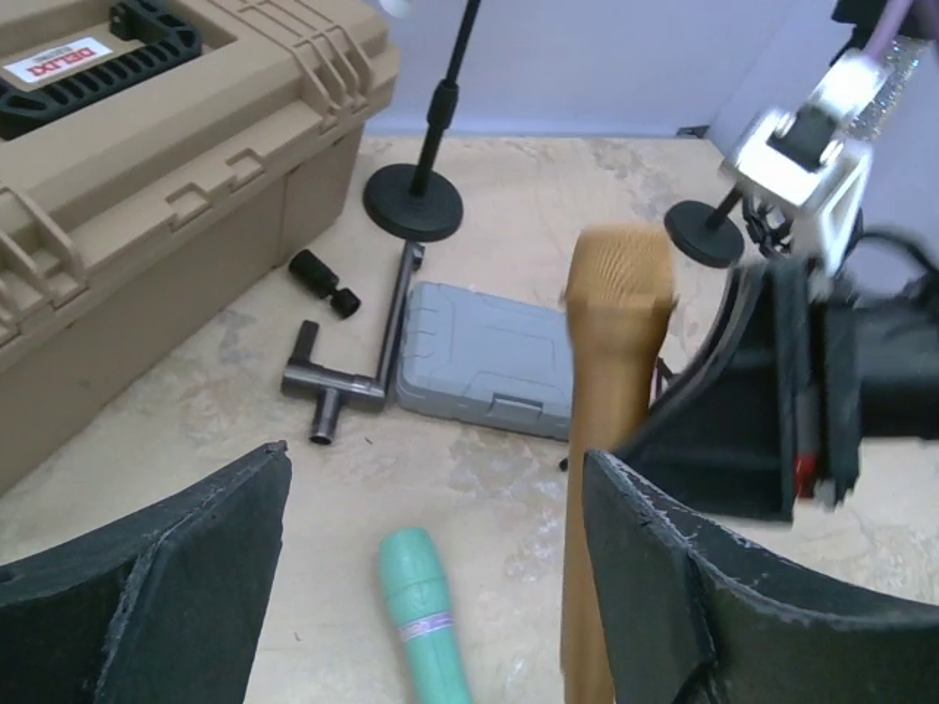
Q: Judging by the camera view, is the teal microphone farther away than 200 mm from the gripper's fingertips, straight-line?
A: Yes.
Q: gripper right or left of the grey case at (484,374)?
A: left
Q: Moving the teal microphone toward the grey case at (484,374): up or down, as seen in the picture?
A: up
